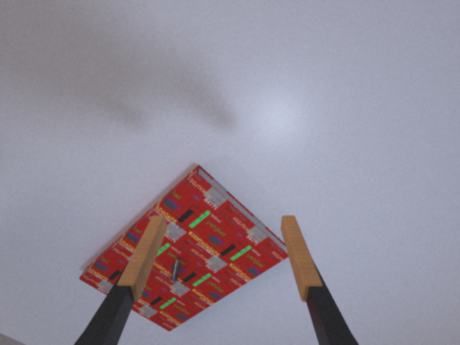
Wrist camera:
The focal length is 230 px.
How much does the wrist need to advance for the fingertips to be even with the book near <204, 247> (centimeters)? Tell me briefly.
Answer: 10.1 cm forward.
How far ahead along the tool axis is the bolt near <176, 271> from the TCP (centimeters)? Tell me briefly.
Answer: Around 9.4 cm to go.
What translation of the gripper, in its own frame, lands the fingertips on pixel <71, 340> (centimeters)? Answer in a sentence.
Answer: It's 25.7 cm to the left, 33.3 cm down and 12.0 cm forward.
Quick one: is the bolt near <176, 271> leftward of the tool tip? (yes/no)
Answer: Yes
